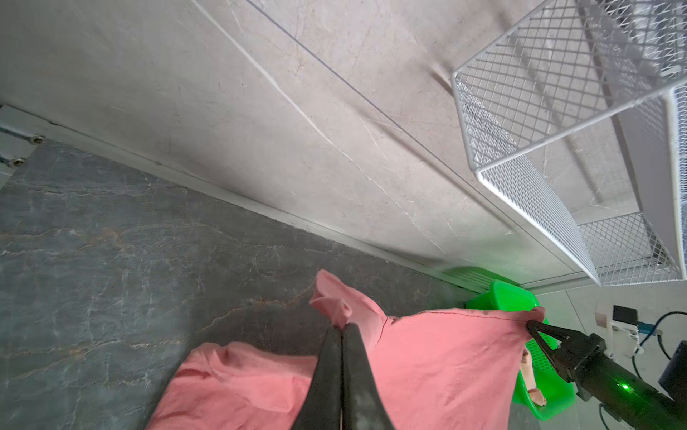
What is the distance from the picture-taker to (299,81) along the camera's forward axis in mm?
233

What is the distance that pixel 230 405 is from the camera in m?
0.249

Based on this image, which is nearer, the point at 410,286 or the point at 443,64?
the point at 443,64

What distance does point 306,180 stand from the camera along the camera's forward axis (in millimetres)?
351

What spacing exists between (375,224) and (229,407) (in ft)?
1.051

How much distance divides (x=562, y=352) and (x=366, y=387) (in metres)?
0.481

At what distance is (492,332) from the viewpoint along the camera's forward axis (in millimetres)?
440

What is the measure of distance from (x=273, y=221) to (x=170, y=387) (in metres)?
0.209

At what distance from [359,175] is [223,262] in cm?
20.9

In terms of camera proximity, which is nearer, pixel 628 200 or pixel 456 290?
pixel 628 200

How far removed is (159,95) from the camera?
0.242 metres

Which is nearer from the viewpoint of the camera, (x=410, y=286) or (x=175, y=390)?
(x=175, y=390)

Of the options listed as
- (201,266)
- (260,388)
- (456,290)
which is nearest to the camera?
(260,388)

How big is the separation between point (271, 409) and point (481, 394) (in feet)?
1.149

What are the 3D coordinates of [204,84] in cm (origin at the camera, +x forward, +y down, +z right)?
(23.5, -11.0, -13.5)

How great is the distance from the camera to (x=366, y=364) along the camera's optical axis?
6.9cm

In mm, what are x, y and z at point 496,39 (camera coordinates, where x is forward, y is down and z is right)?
(191, -123, 122)

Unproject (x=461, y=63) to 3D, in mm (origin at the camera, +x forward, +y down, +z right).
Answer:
(221, -122, 109)

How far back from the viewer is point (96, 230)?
24.1cm

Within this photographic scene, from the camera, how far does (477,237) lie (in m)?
0.512

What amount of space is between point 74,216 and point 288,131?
22.5 cm

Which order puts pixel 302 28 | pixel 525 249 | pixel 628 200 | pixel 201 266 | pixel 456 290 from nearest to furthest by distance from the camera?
pixel 302 28 < pixel 201 266 < pixel 628 200 < pixel 525 249 < pixel 456 290

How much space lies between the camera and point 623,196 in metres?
0.401
